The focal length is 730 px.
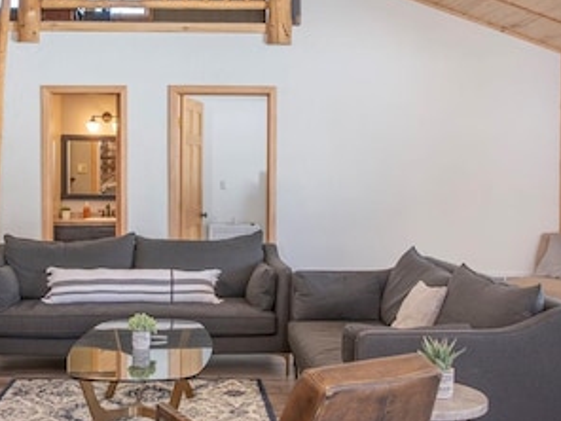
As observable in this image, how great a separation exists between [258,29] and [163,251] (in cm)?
225

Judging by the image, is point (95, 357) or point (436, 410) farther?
point (95, 357)

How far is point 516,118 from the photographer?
22.1ft

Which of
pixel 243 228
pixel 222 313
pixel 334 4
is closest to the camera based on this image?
pixel 222 313

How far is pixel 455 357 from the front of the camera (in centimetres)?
299

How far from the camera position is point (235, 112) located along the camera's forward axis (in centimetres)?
937

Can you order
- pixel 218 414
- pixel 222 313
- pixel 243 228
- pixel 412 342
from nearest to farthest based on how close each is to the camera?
pixel 412 342 < pixel 218 414 < pixel 222 313 < pixel 243 228

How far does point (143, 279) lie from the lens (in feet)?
16.8

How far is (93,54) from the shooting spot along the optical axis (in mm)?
6283

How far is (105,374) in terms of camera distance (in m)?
3.25

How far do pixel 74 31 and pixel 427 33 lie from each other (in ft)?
10.3

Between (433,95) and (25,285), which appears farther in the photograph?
(433,95)

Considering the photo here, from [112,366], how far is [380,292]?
6.66 feet

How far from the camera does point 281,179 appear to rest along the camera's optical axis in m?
6.53

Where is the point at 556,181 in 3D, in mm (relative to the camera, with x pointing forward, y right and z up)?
(6772, 2430, 269)

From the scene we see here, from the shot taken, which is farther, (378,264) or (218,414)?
(378,264)

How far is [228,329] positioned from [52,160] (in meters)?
2.55

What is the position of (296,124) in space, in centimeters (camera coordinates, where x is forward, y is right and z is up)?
(652, 13, 77)

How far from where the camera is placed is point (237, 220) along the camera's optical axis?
947cm

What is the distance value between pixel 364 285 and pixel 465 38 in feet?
9.66

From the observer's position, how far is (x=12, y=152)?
20.5 feet

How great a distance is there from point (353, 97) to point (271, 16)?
1.02 m

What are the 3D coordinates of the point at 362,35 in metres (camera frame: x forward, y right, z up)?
(6.56, 0.72, 1.57)
